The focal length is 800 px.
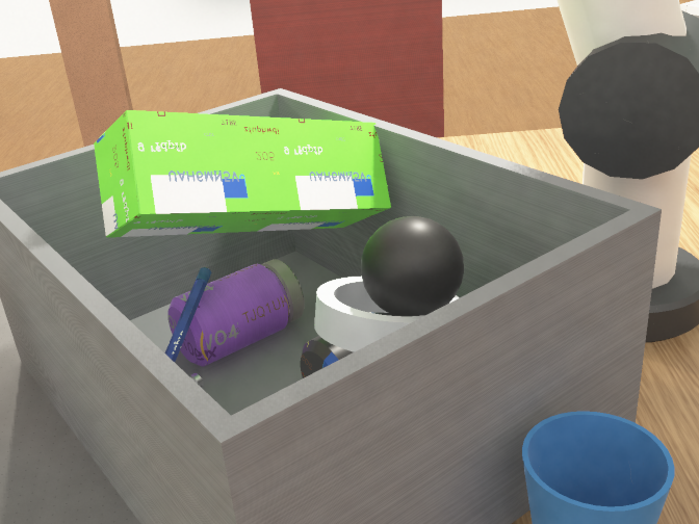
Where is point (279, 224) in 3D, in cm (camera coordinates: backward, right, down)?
(-62.8, -5.5, -3.0)

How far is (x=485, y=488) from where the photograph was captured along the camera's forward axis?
1.525ft

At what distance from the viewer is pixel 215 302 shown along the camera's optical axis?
0.638 metres

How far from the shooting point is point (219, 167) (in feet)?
1.824

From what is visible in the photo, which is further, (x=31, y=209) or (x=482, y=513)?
(x=31, y=209)

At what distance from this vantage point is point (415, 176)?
0.630 meters

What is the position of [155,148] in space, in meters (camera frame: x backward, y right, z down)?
(-0.530, -0.129, -0.076)

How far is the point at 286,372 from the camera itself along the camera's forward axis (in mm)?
644

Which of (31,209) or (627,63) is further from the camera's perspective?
(31,209)

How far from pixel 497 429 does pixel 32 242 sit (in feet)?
1.013

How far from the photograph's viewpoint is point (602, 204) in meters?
0.497

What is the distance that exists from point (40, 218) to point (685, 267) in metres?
0.537

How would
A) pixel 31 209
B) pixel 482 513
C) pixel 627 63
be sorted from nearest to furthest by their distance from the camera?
pixel 482 513, pixel 627 63, pixel 31 209

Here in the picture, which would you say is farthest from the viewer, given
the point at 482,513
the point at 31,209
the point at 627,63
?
the point at 31,209

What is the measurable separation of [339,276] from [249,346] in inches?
5.33

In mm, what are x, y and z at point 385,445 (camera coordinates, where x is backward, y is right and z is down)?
(-393, 17, 90)

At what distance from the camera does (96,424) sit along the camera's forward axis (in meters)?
0.519

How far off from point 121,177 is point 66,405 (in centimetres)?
18.1

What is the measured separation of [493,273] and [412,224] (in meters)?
0.117

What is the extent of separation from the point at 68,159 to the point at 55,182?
0.021 m

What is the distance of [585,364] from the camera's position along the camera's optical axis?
1.597ft

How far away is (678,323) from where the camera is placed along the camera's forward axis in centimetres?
64.9
